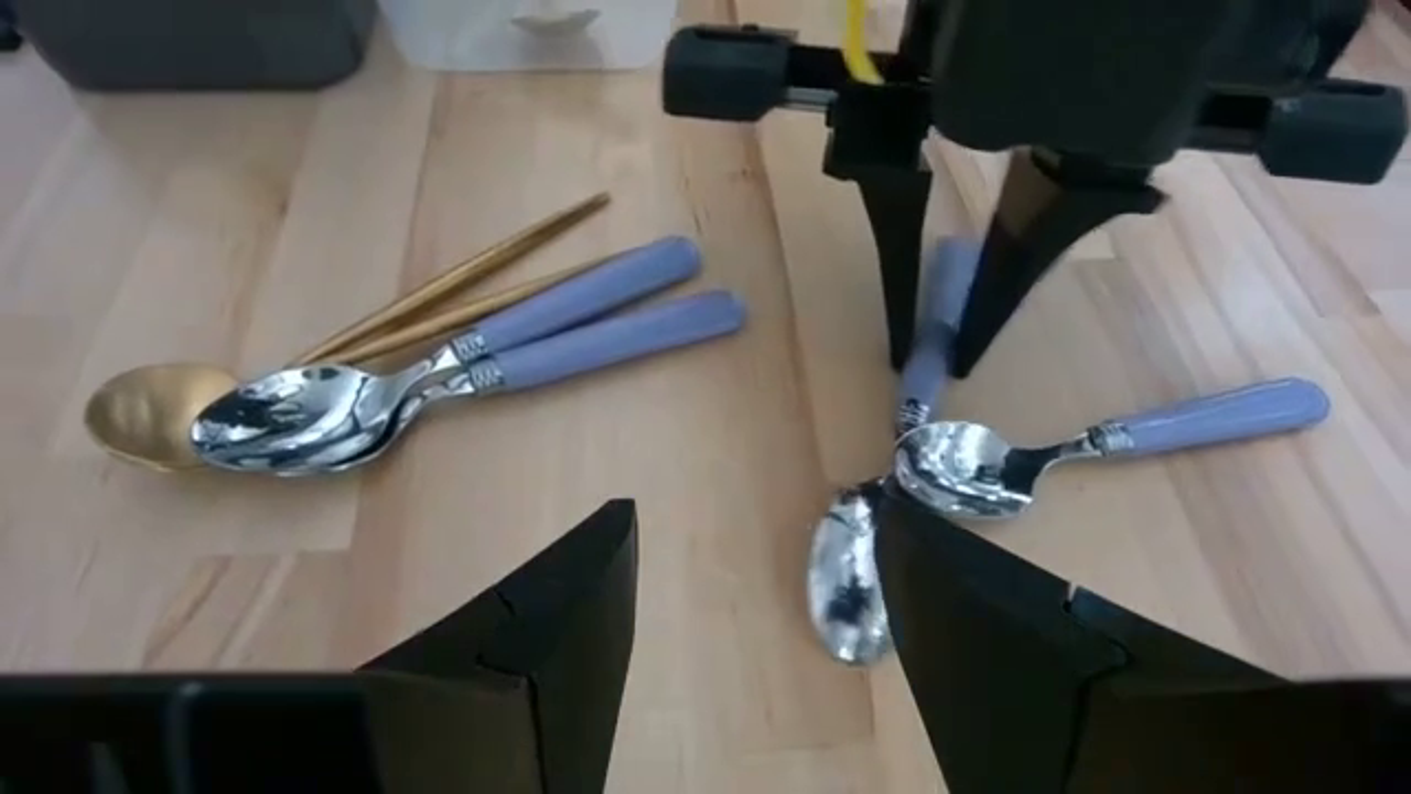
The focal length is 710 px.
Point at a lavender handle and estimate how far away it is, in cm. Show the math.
Pixel: (697, 318)
Edge pixels: (501, 371), (742, 305)
Span in pixels = √((742 - 501)² + (371 - 305)²) = 250 px
True span ≈ 8.3 cm
Distance from the camera = focal length × true span / span in pixels = 710 × 8.3 / 250 = 23.6 cm
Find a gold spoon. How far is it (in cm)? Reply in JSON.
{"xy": [144, 406], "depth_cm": 20.0}
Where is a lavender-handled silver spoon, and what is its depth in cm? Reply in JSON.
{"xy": [962, 473], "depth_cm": 21.0}
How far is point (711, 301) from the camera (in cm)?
24.5
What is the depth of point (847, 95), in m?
0.196
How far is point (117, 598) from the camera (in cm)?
18.7
